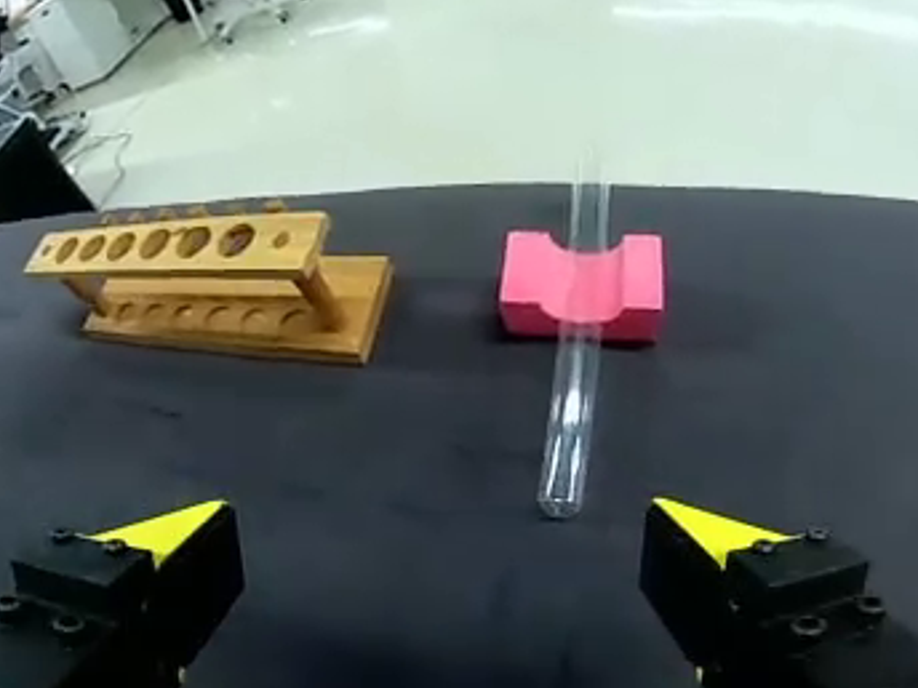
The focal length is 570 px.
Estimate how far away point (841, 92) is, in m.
1.55
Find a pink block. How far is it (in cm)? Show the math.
Pixel: (553, 289)
Endpoints: (500, 286), (663, 289)
Size in pixels = √((663 − 500)² + (289 − 286)²) = 163 px
Actual size ≈ 7.9 cm
Distance = focal length × actual size / size in pixels = 570 × 7.9 / 163 = 27.6 cm
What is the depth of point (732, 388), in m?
0.26
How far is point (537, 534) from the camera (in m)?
0.24
